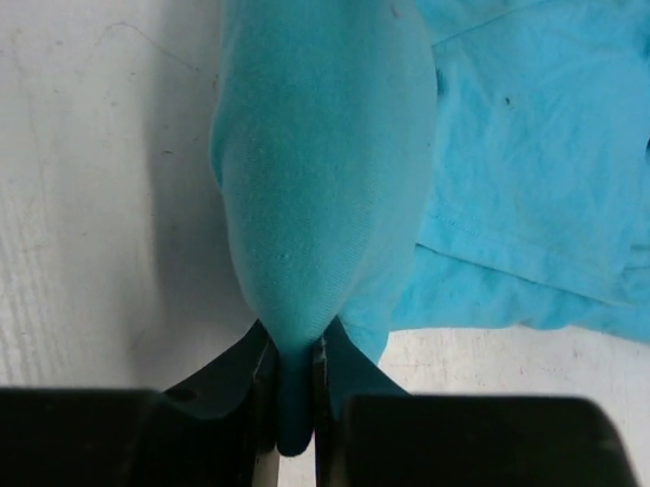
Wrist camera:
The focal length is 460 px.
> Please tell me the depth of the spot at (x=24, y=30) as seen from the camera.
5.9 inches
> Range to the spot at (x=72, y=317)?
6.1 inches
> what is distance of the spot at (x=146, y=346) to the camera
6.5 inches
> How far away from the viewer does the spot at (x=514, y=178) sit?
9.2 inches
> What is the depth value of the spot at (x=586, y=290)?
9.6 inches
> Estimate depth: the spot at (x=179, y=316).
6.7 inches
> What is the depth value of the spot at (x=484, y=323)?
9.0 inches
